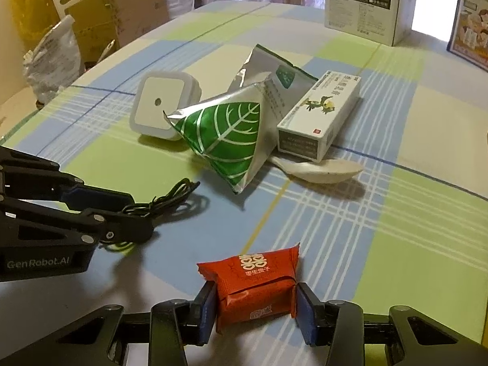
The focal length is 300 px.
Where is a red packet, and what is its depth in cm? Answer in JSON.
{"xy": [255, 284], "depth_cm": 13.5}
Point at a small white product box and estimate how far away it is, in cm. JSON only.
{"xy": [308, 129], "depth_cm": 21.8}
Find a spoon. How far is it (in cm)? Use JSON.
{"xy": [331, 171], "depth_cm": 21.2}
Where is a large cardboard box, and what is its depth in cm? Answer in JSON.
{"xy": [375, 6], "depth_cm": 35.2}
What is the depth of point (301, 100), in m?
0.247
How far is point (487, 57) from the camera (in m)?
0.334
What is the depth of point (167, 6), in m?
1.075
